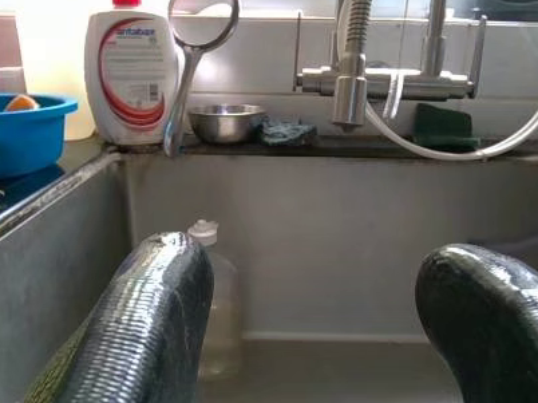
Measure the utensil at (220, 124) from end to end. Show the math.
Real size ≈ 7.2 cm
Edges: (192, 124), (260, 124)
Apparent size = 260 - 192 = 68 px
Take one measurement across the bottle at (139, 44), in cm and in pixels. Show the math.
Real size ≈ 8.6 cm
Edges: (86, 44), (174, 44)
Apparent size = 174 - 86 = 88 px
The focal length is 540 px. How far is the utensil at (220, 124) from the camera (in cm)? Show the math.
Depth = focal length · real size / apparent size = 540 · 7.2 / 68 = 57.2 cm
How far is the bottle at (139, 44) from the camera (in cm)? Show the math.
Depth = focal length · real size / apparent size = 540 · 8.6 / 88 = 52.8 cm
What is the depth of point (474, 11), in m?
0.618
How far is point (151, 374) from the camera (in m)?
0.060
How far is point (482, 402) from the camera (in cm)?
8.1
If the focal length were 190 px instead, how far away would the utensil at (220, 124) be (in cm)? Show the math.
Depth = focal length · real size / apparent size = 190 · 7.2 / 68 = 20.1 cm
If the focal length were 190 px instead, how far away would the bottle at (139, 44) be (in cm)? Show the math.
Depth = focal length · real size / apparent size = 190 · 8.6 / 88 = 18.6 cm
